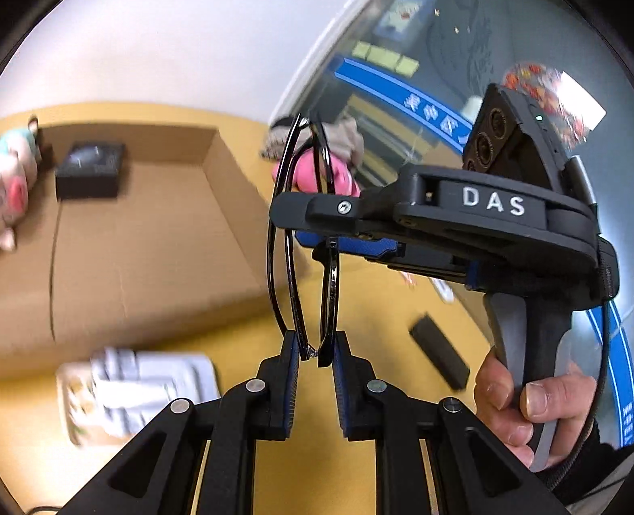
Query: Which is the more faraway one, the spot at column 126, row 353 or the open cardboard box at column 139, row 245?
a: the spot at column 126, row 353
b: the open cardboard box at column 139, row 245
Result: b
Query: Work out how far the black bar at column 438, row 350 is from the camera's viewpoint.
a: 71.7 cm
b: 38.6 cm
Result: b
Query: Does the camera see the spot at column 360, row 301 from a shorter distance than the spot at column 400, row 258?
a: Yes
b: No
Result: b
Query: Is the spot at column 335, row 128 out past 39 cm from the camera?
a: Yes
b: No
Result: a
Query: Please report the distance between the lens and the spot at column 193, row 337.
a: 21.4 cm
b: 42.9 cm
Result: a
